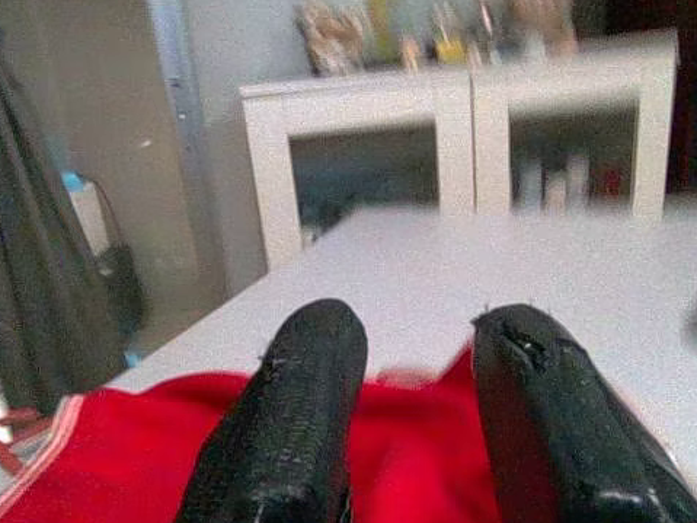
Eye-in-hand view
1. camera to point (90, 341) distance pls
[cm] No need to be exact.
120
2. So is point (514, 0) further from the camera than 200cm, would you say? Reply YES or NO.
NO
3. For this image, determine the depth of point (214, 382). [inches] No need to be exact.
13
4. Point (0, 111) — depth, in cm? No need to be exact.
106
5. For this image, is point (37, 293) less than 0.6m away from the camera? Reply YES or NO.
NO
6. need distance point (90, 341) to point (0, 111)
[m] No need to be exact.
0.46
